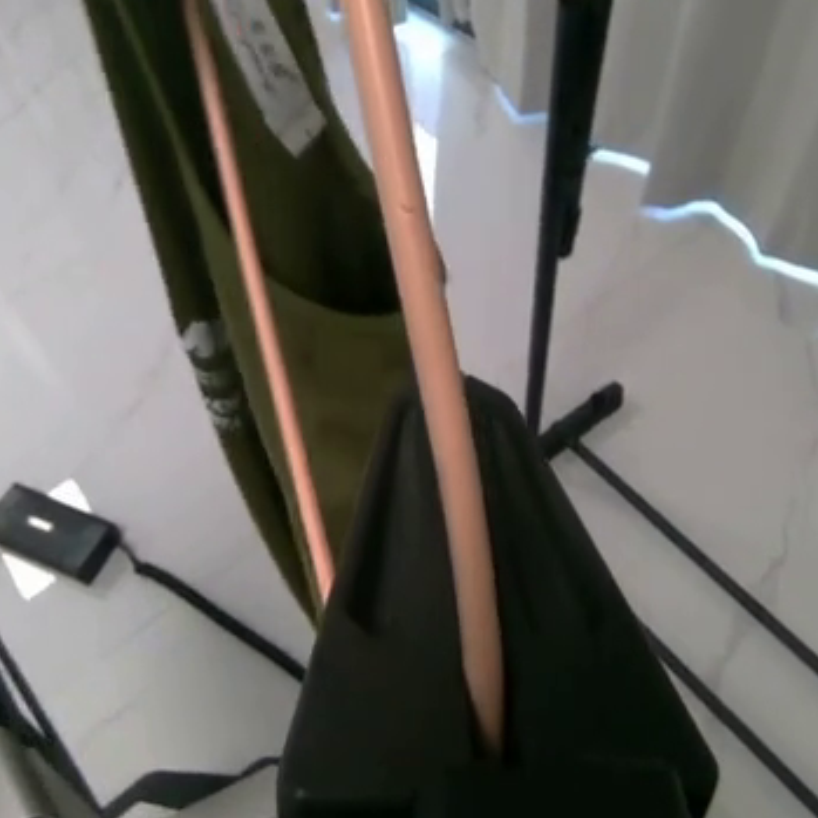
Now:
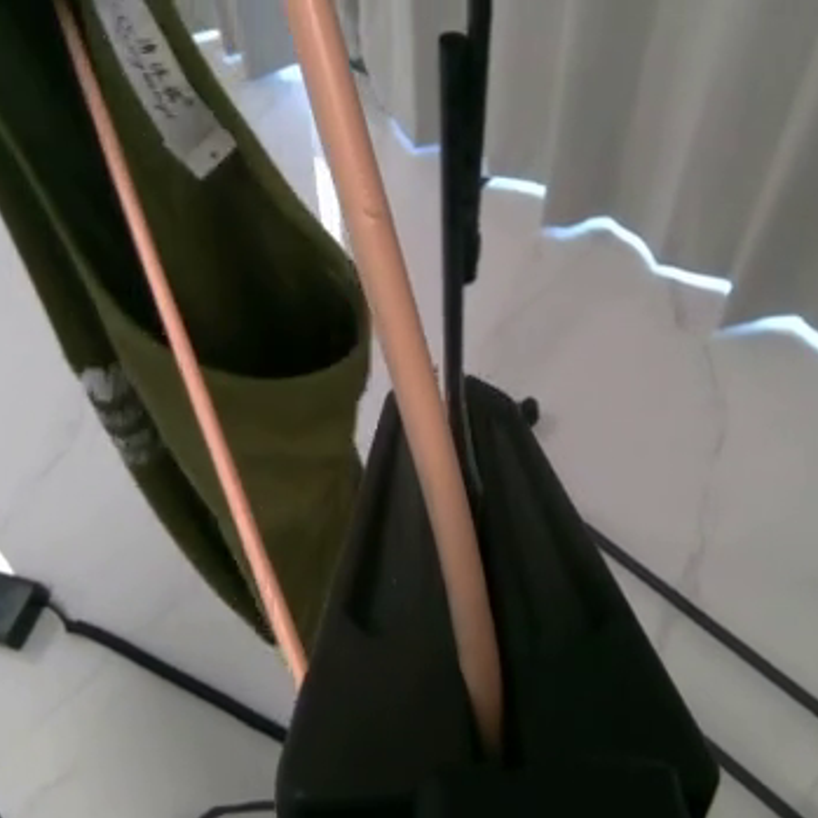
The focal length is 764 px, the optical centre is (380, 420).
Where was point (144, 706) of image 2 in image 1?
[203, 652]
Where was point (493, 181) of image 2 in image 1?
[598, 153]
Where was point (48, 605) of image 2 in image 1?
[119, 546]
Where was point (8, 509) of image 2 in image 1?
[90, 450]
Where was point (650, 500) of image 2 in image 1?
[733, 500]
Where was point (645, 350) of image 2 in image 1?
[743, 343]
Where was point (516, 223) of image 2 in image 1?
[617, 199]
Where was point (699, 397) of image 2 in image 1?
[797, 397]
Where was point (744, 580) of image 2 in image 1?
out of view
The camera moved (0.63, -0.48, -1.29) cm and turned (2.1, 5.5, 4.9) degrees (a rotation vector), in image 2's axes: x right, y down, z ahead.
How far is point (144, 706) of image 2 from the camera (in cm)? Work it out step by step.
Match in image 1: (203, 652)
Lens distortion: small
Without the rotation = (203, 652) rotated by (-2.1, -5.5, -4.9) degrees = (144, 708)
Shift in y = 708 − 706 = 2 px, too small to triangulate
Depth by eye ≈ 108.4 cm
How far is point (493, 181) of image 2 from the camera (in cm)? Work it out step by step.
Match in image 1: (598, 153)
Lens distortion: small
Without the rotation = (598, 153) rotated by (-2.1, -5.5, -4.9) degrees = (497, 175)
Shift in y = 175 − 181 = -6 px, too small to triangulate
Depth by eye ≈ 167.4 cm
